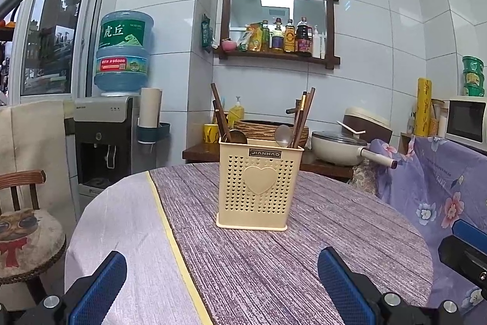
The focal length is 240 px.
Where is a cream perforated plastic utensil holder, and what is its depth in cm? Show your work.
Location: (254, 186)
Edge pixels: (219, 182), (294, 187)
Size in the image = sqrt((294 - 219)**2 + (187 - 182)**2) = 75 px
Real size ~ 12.9 cm
Distance = focal length * real size / size in the image = 240 * 12.9 / 75 = 41.3 cm
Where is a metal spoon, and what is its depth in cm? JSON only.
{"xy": [283, 134], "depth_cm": 42.1}
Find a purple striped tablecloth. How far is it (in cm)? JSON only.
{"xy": [279, 271], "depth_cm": 31.0}
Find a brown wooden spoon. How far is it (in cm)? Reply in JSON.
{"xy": [236, 136], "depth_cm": 40.6}
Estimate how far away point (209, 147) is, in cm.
119.0
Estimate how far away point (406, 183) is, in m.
0.845
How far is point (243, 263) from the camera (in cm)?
32.6
